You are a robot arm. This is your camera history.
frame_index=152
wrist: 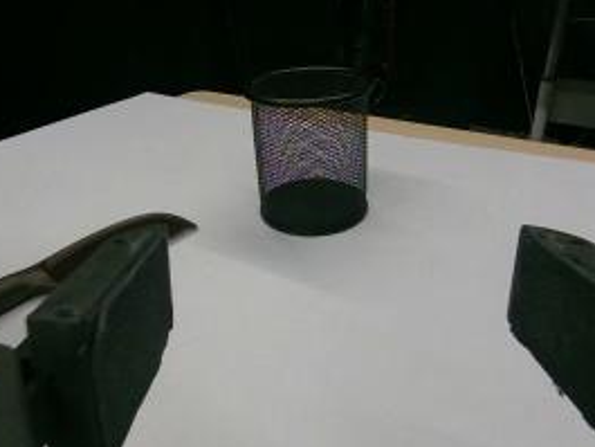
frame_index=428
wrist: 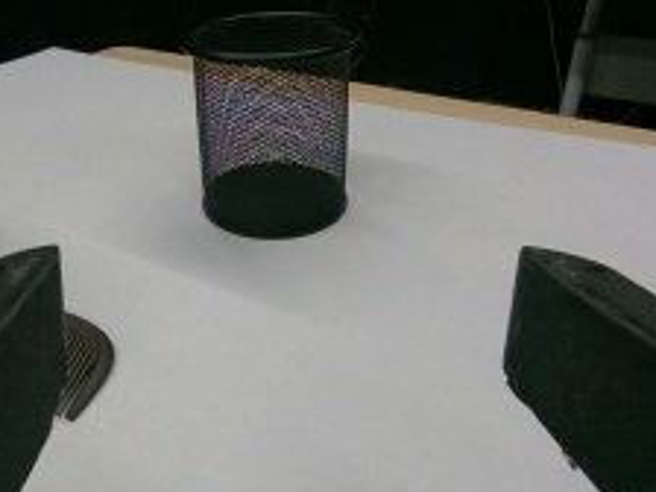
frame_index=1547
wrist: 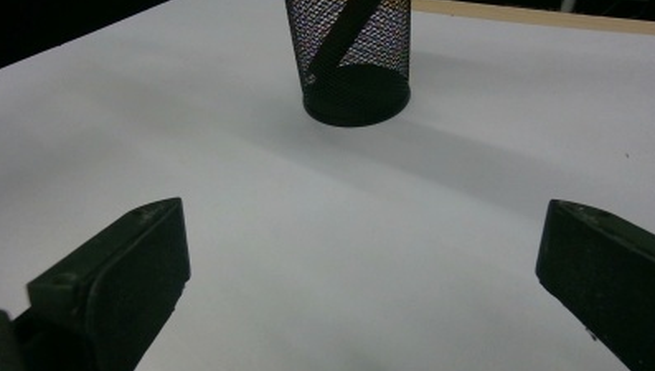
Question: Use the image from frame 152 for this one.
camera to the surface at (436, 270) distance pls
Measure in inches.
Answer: Approximately 12.0 inches.

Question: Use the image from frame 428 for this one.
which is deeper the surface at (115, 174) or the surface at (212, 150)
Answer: The surface at (115, 174).

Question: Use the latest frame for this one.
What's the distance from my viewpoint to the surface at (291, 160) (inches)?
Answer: Approximately 9.4 inches.

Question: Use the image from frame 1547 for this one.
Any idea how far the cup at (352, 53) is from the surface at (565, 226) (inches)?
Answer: Approximately 6.6 inches.

